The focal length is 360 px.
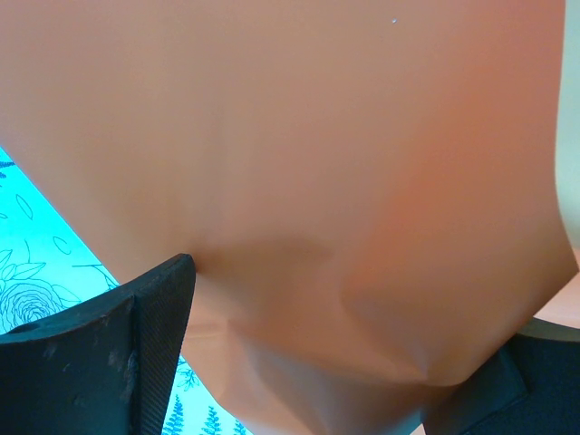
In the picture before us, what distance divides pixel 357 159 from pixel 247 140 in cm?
4.6

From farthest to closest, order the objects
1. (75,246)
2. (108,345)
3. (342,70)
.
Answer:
(75,246) > (342,70) > (108,345)

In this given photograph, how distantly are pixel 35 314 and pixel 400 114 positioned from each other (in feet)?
0.648

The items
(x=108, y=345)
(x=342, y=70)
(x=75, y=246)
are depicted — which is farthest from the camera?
(x=75, y=246)

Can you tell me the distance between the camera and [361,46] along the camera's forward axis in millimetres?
140

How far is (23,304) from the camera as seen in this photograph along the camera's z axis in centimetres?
17.7

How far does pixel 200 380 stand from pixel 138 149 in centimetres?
11.5

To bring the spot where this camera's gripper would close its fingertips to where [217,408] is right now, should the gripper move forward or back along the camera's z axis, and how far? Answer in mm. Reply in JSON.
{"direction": "forward", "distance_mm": 31}

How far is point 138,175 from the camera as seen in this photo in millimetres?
156

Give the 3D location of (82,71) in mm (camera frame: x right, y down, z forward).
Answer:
(-89, -64, 153)

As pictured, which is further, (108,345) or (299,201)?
(299,201)

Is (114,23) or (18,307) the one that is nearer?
(114,23)

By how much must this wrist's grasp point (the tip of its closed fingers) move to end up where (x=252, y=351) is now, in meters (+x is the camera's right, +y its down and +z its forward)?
(-0.017, 0.043, 0.016)

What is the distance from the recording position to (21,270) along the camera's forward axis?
0.174m

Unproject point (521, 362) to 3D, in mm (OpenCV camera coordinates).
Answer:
(41, 25, 62)

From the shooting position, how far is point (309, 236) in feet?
0.490

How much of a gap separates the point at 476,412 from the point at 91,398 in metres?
0.083

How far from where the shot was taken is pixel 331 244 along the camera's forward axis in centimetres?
14.7

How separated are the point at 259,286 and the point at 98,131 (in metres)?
0.099

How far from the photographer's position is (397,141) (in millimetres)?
141

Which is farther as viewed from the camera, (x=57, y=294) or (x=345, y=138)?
(x=57, y=294)

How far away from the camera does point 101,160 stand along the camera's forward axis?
15.8 centimetres

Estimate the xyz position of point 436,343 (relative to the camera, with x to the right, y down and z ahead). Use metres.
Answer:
(0.041, 0.035, 0.097)

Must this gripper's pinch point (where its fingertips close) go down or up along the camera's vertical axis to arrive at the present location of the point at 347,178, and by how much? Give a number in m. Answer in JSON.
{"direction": "up", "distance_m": 0.035}

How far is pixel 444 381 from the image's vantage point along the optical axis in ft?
0.304

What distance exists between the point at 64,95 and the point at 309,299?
13.9 cm

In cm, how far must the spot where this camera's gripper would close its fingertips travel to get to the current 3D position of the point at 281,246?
0.8
